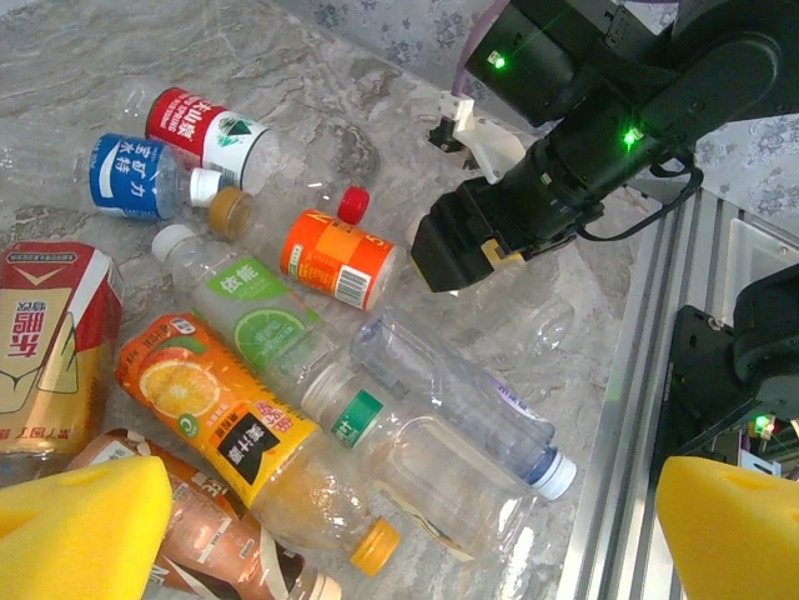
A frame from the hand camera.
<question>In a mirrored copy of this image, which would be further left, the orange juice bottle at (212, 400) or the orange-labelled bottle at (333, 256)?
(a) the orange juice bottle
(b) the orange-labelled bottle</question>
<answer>(b) the orange-labelled bottle</answer>
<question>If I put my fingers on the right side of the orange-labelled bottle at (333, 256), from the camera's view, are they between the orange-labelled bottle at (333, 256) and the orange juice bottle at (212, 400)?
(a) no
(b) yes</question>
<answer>(a) no</answer>
